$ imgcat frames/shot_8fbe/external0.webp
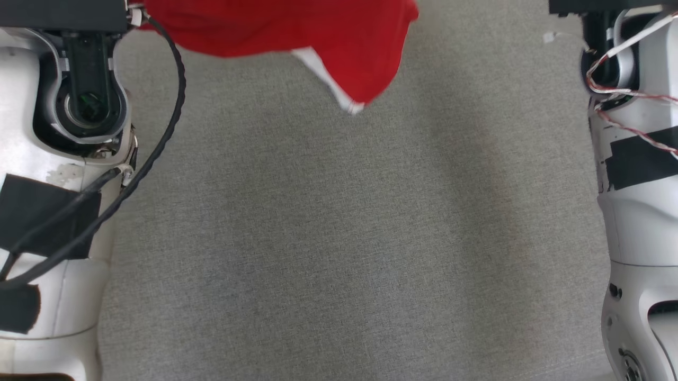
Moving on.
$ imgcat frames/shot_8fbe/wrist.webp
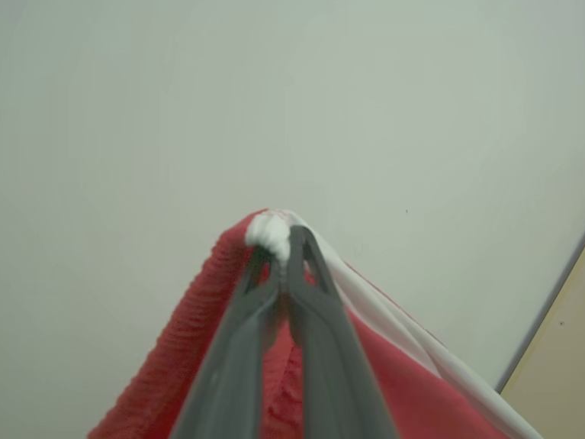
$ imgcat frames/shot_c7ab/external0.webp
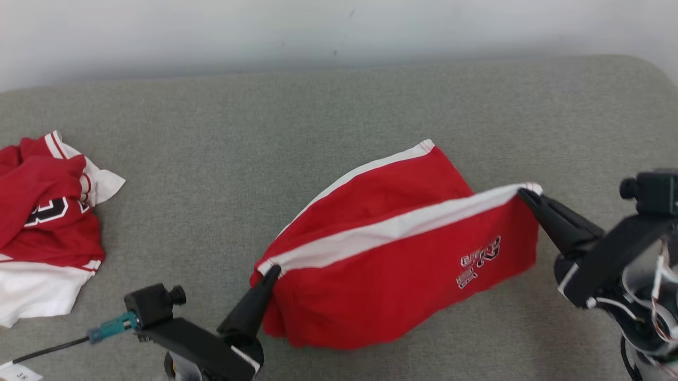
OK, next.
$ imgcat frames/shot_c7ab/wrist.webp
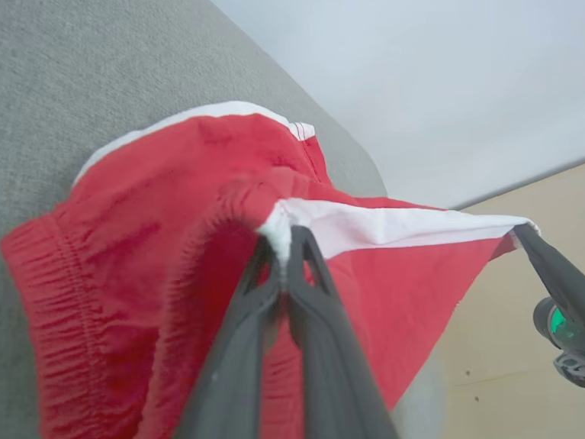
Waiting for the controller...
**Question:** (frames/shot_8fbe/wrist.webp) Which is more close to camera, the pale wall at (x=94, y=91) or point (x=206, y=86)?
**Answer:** The pale wall at (x=94, y=91)

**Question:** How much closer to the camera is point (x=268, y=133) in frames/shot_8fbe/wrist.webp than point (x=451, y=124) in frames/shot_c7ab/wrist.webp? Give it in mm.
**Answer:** 501 millimetres

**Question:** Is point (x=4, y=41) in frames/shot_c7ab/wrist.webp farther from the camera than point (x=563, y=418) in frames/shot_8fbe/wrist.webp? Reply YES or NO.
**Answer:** NO

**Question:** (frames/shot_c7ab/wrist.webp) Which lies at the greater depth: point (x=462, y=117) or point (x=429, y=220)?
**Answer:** Point (x=462, y=117)

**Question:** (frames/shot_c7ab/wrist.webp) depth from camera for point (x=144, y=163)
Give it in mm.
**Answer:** About 177 millimetres

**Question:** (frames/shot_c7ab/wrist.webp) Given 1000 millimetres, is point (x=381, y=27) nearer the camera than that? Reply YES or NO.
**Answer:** YES

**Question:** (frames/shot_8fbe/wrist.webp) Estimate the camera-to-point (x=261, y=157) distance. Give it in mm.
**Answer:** About 421 millimetres

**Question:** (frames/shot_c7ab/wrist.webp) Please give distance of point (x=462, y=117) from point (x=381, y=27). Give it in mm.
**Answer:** About 385 millimetres

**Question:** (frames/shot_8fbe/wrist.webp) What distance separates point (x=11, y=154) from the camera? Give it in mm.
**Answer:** About 286 millimetres

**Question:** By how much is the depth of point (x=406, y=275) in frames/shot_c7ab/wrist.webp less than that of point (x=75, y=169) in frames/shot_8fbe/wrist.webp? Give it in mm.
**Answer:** 79 millimetres

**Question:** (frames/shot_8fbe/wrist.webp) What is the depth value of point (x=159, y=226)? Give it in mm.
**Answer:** About 383 millimetres

